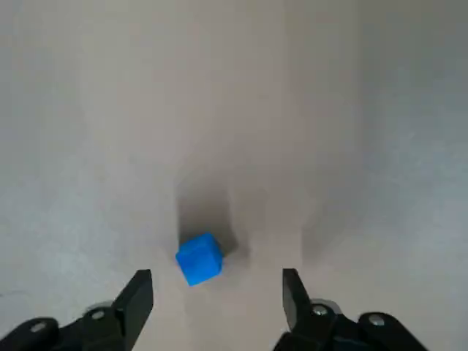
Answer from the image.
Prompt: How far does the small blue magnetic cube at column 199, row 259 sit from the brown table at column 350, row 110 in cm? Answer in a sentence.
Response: It comes to 12 cm.

